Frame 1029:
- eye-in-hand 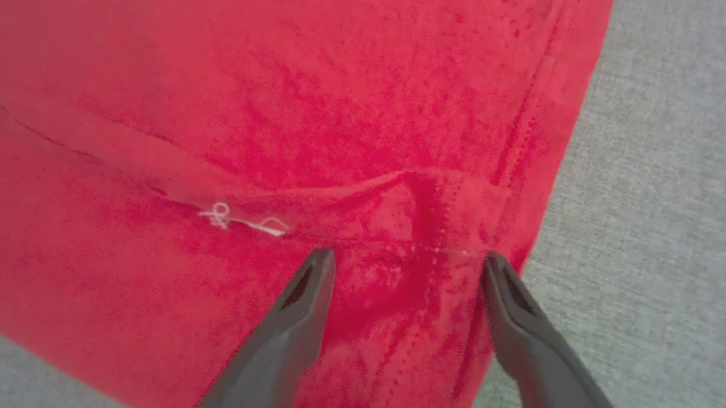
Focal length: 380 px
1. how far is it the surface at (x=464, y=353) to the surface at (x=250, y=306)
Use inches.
~2.6 inches
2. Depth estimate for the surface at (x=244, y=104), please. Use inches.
About 5.6 inches from the camera.
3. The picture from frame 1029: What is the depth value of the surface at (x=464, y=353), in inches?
Close to 3.9 inches.
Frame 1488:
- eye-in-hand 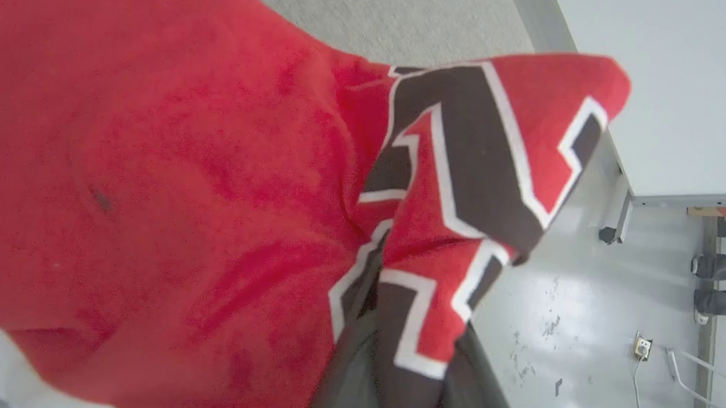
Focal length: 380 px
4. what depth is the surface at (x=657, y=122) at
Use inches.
It's about 39.5 inches away.
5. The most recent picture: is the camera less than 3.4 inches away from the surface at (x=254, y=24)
no
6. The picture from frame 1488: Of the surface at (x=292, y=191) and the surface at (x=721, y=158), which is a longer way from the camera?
The surface at (x=721, y=158), by depth.
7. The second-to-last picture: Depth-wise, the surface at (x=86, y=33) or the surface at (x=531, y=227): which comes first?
the surface at (x=531, y=227)
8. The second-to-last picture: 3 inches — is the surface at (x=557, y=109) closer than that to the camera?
no
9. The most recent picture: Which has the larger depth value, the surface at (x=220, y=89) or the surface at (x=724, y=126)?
The surface at (x=724, y=126).
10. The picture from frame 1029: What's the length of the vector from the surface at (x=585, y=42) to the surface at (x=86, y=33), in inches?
It comes to 8.0 inches.
